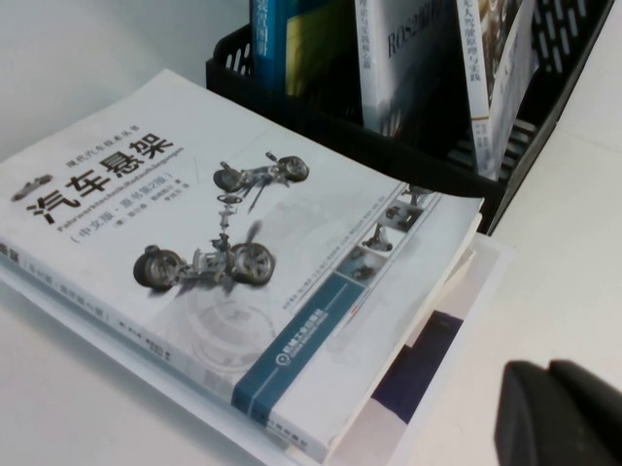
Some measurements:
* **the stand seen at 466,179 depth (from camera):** 41.0 centimetres
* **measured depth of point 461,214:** 37.3 centimetres
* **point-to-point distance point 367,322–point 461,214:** 10.8 centimetres
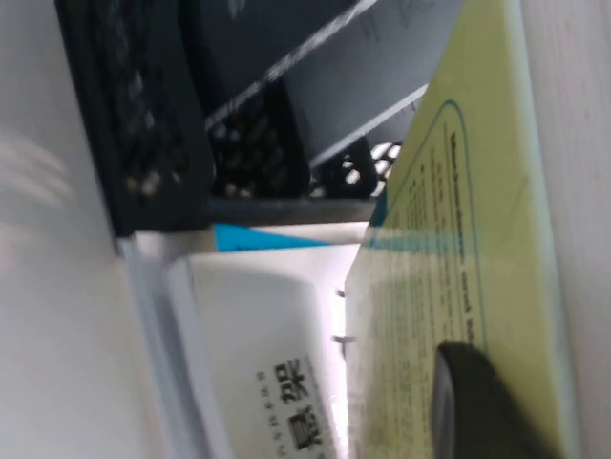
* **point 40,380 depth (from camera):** 32.2 centimetres
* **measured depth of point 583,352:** 7.9 centimetres
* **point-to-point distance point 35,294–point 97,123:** 11.8 centimetres
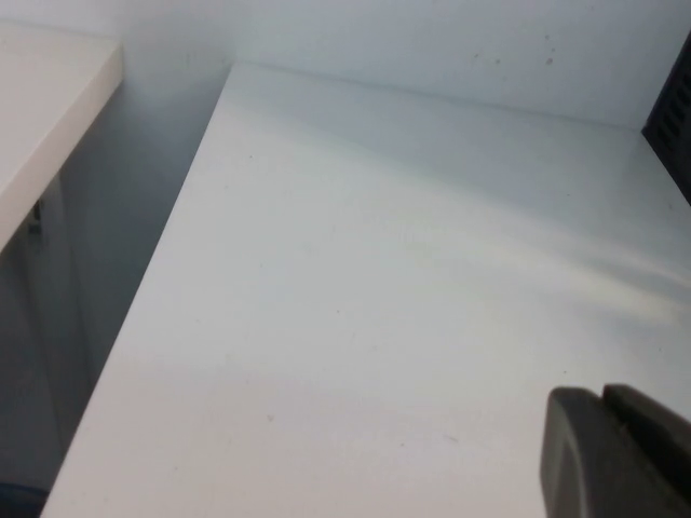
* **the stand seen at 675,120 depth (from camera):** 55.1 centimetres
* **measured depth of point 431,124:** 53.0 centimetres
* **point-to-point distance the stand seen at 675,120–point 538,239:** 22.5 centimetres
